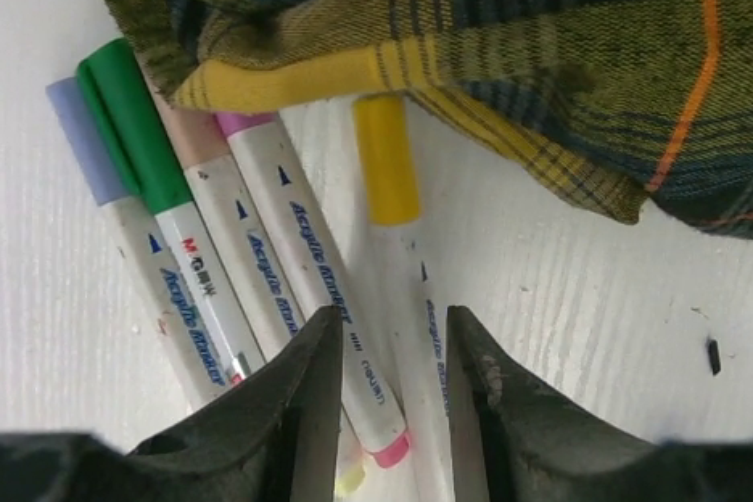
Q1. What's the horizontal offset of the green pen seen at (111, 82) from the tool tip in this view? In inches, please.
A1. Left: 2.5 inches.

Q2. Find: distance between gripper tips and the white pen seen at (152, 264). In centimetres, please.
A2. ~6.0 centimetres.

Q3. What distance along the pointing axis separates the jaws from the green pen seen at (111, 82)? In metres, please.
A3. ~0.039 metres.

